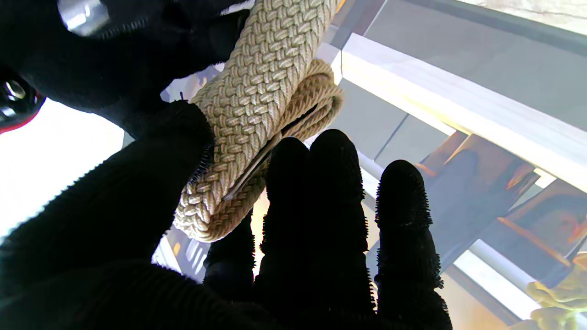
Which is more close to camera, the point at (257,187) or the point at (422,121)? point at (257,187)
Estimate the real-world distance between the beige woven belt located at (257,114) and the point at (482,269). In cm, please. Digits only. 35.2
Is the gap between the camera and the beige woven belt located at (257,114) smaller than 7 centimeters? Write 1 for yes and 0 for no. 0
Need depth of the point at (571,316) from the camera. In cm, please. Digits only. 25.6
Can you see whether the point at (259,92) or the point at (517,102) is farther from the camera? point at (517,102)
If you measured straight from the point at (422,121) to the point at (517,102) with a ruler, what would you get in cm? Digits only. 10.3
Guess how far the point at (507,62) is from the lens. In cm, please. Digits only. 30.4
